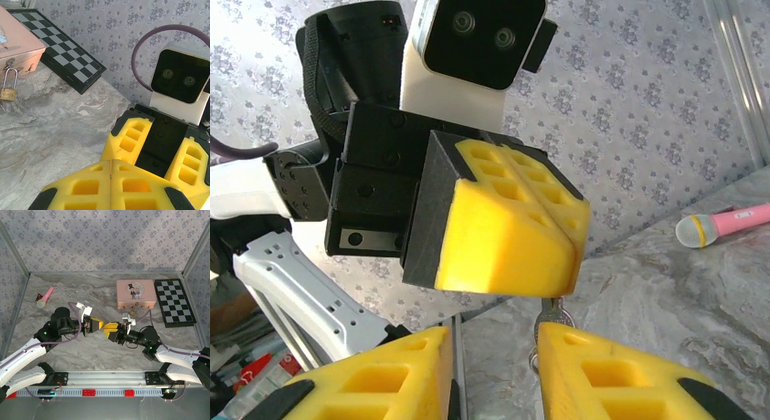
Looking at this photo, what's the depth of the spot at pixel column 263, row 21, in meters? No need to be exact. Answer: Roughly 0.60 meters
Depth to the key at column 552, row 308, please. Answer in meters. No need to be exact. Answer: Roughly 0.10 meters
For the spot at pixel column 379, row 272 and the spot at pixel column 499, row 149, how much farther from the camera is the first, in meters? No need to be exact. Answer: Roughly 0.57 meters
